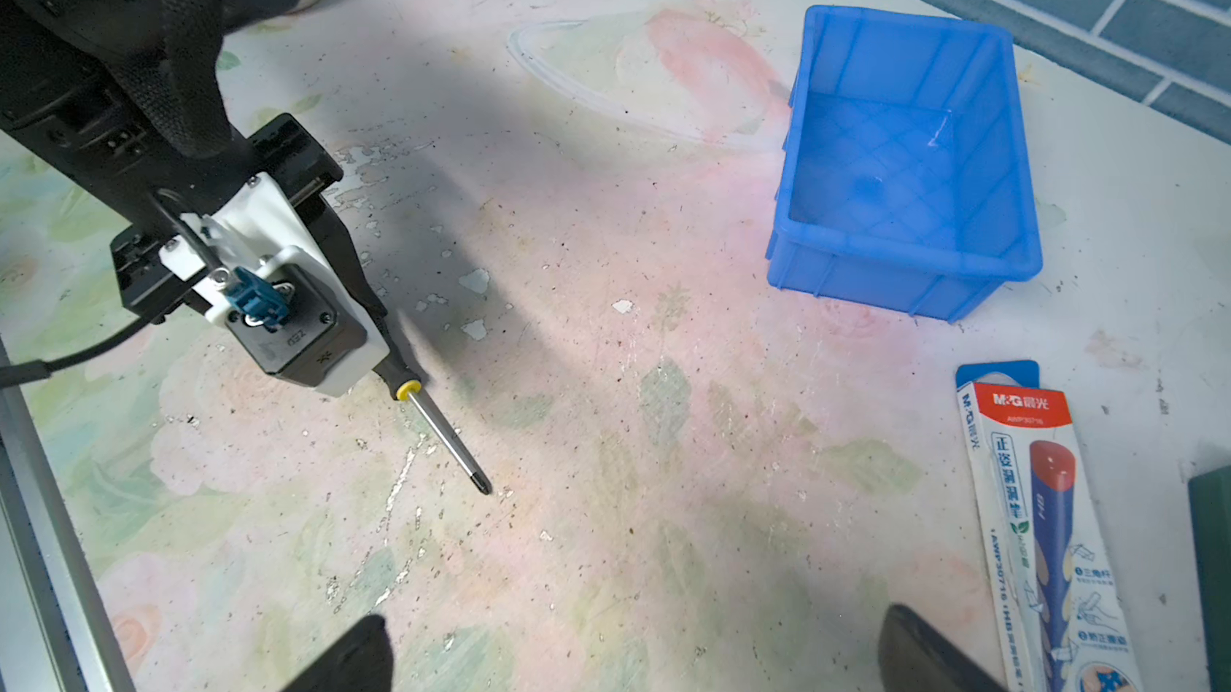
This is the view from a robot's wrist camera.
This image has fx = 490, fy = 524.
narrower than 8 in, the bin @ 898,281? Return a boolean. true
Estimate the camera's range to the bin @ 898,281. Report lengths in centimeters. 28.3 cm
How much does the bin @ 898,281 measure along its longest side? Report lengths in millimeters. 202 mm
